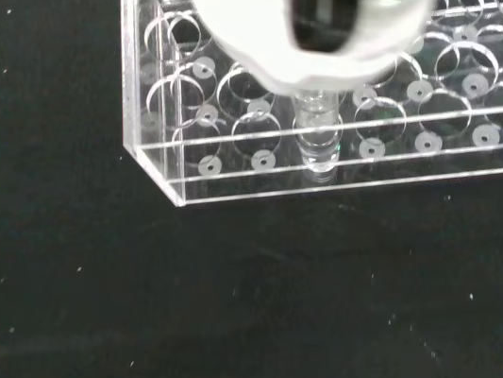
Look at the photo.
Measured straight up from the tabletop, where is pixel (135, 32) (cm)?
7.1 cm
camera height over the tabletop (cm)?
24.2 cm
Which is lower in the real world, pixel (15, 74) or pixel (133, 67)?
pixel (15, 74)
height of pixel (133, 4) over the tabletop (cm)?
7.2 cm
